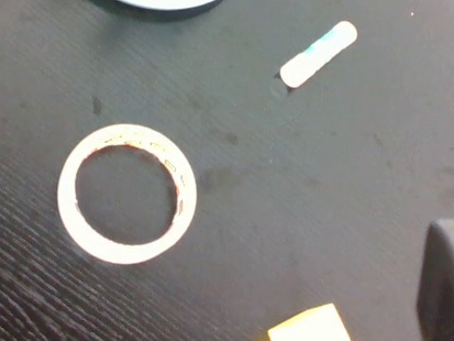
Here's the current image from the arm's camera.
Side to side, the width of the tape roll at x=142, y=138 is about 9.5 cm.
From the lens, the yellow block at x=321, y=323 is about 44.4 cm away.
